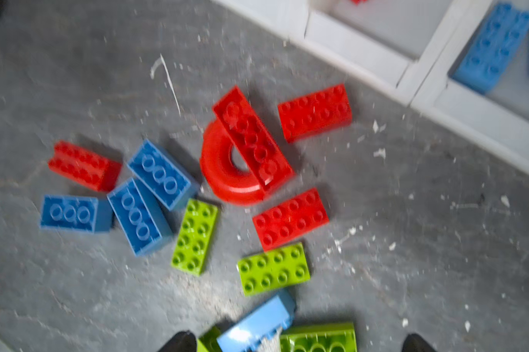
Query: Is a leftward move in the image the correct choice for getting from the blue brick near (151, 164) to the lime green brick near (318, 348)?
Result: No.
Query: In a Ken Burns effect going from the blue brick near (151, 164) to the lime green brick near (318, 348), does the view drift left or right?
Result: Right.
